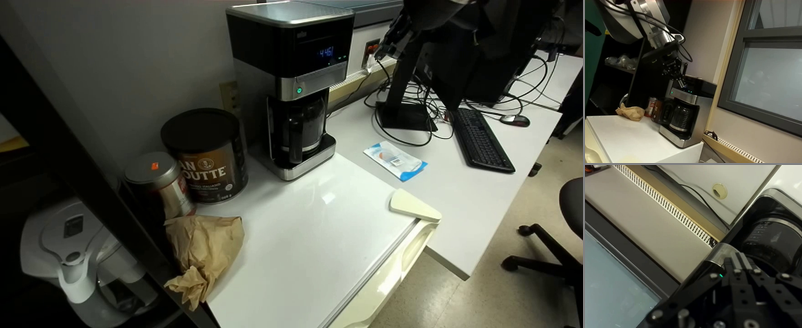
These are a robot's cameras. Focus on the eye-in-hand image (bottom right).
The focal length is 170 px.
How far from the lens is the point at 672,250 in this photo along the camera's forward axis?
2.135 feet

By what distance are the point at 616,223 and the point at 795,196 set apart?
59.6 centimetres

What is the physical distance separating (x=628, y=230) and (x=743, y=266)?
58.8cm

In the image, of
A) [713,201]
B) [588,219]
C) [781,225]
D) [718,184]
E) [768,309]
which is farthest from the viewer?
[713,201]

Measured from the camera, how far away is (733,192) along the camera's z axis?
68.1 cm

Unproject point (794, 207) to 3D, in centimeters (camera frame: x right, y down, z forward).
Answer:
(23.1, -8.9, 36.3)

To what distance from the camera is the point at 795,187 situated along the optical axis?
1.202 feet

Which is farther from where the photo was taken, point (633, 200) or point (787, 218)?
point (633, 200)

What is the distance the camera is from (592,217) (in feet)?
2.056

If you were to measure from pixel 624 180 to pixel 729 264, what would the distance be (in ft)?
2.571

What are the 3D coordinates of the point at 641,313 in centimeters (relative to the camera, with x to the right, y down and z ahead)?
(-19.4, 25.1, 64.4)

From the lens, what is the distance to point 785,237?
331 millimetres

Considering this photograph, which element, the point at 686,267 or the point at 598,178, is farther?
the point at 598,178

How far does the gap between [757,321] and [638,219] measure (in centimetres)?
67.8

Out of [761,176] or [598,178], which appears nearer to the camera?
[761,176]

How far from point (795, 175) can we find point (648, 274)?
1.662ft

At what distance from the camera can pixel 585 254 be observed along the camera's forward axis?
0.655 m

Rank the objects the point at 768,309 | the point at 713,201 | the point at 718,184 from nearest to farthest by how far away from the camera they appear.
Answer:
the point at 768,309
the point at 718,184
the point at 713,201

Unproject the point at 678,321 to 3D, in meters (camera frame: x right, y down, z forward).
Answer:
(-0.008, 0.039, 0.087)

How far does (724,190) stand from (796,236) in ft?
1.434

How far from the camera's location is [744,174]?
60.8 centimetres

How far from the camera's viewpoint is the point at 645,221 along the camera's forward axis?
0.689m

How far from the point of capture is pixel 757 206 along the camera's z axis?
16.19 inches
